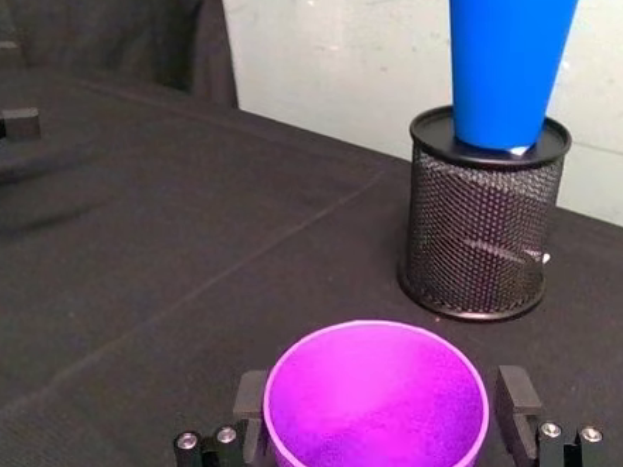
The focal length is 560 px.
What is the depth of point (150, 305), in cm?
32.1
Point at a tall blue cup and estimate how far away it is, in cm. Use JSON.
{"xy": [510, 13], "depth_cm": 24.4}
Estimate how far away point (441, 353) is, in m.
0.177
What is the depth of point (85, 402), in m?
0.257
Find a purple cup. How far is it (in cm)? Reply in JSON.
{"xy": [376, 405], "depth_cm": 19.8}
